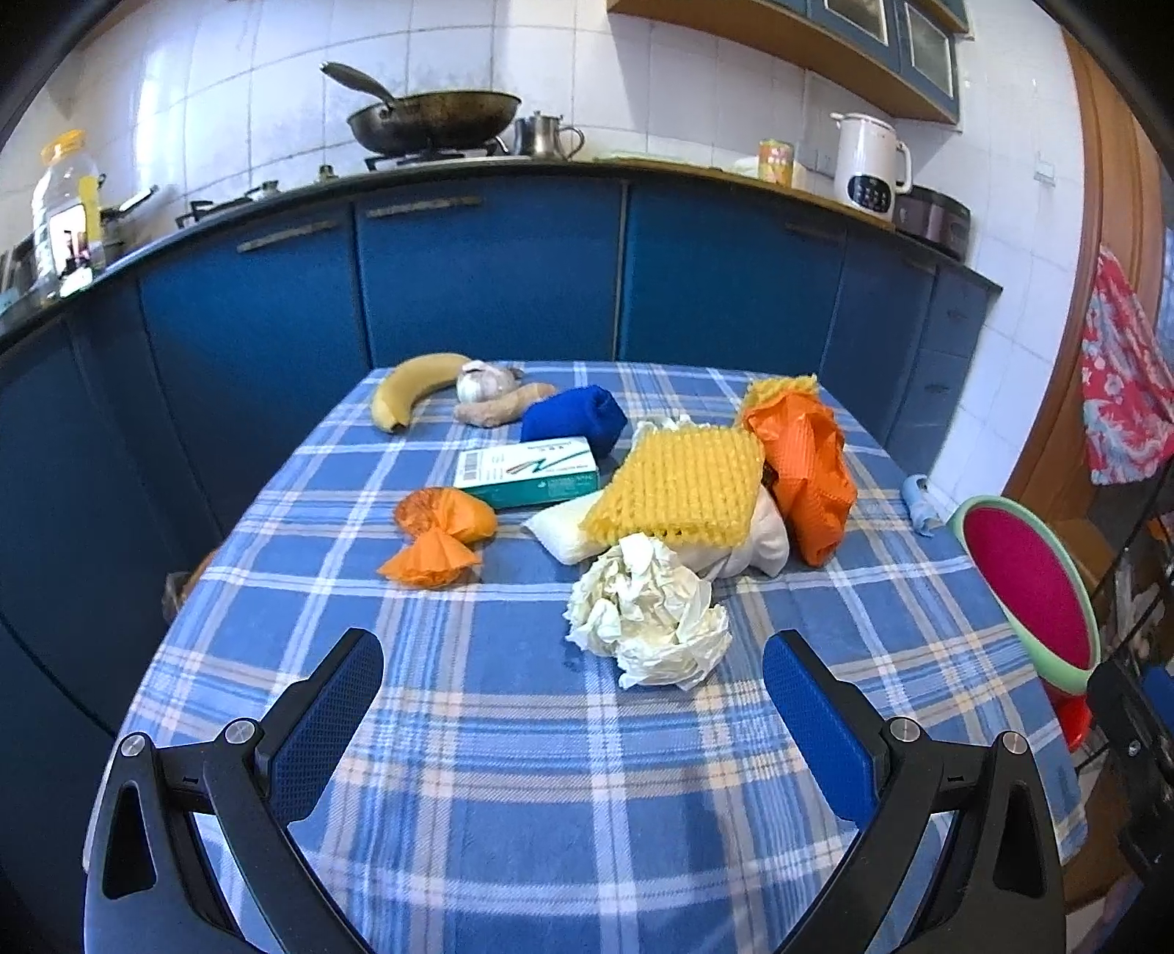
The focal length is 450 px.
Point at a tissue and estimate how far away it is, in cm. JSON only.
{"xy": [642, 610], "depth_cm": 18.1}
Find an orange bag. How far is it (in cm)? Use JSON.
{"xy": [442, 518], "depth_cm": 25.2}
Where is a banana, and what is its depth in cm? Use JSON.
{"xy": [422, 376], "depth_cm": 41.1}
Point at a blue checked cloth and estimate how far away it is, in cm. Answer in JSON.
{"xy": [507, 800], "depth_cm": 14.6}
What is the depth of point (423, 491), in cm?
26.0
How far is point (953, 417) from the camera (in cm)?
110.3
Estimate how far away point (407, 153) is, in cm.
59.4
